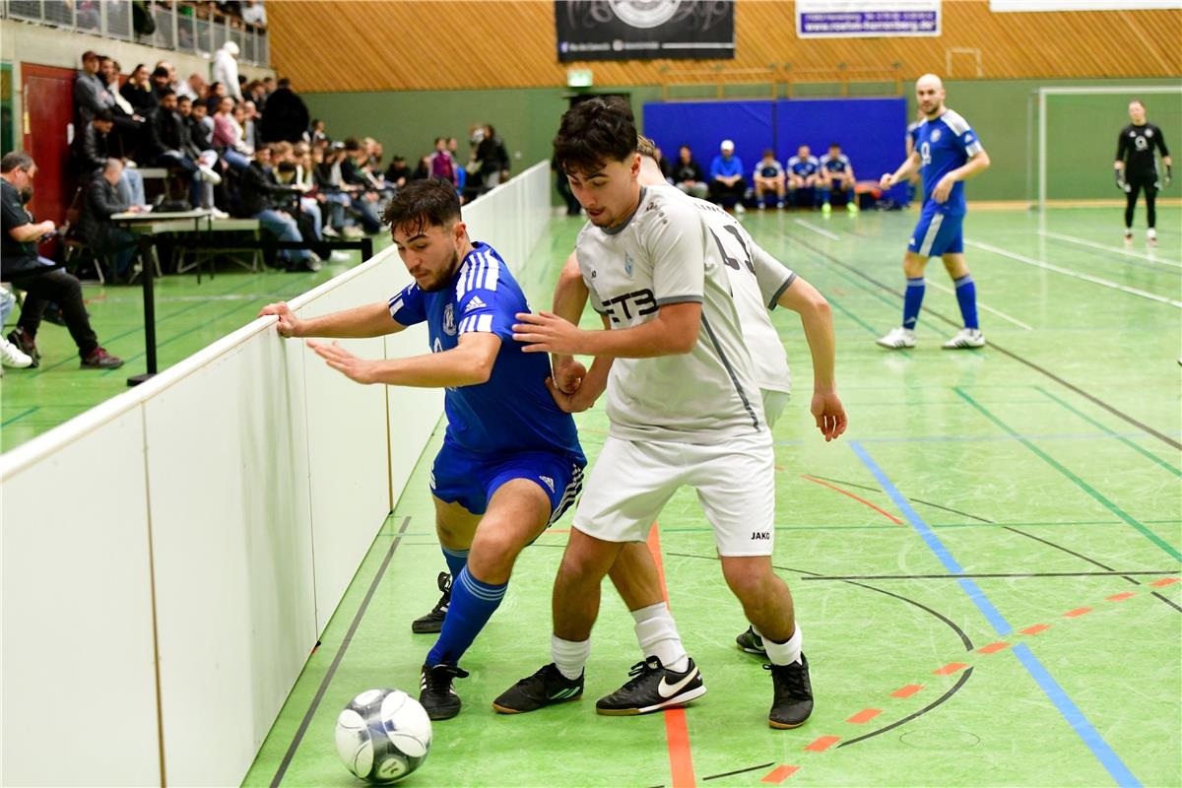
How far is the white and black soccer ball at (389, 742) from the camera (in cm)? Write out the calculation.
Endpoints: (334, 736), (432, 736)
Actual size: about 28.5 cm
Size in pixels = 432 - 334 = 98 px
Focal length: about 1390 px
Distance from the camera = focal length * actual size / size in pixels = 1390 * 28.5 / 98 = 404.2 cm
